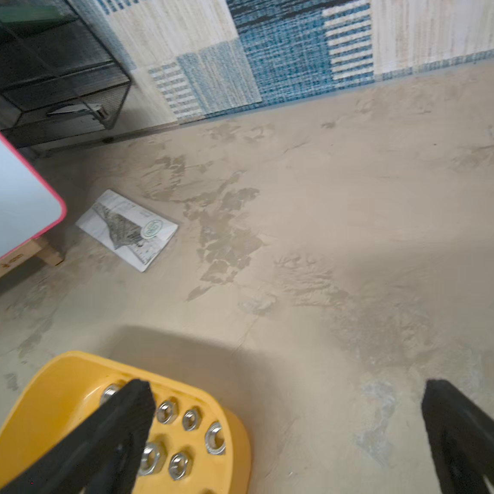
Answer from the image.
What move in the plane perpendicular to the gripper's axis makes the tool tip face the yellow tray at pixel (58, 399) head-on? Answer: 252mm left and 206mm down
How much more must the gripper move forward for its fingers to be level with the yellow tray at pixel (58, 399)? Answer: ~143mm
